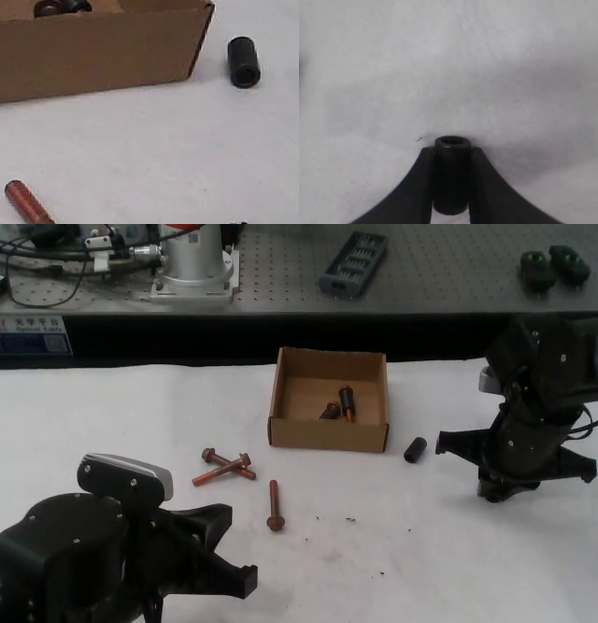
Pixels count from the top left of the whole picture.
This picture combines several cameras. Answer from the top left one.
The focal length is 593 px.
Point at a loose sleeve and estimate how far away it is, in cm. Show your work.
Position in the image: (243, 59)
Endpoints: (227, 62), (258, 62)
Span in the image = 258 - 227 = 31 px
Actual span ≈ 1.8 cm
Depth = focal length × actual span / span in the image = 593 × 1.8 / 31 = 34.4 cm
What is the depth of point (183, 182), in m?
0.293
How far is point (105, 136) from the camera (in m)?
0.308
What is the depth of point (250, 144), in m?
0.324
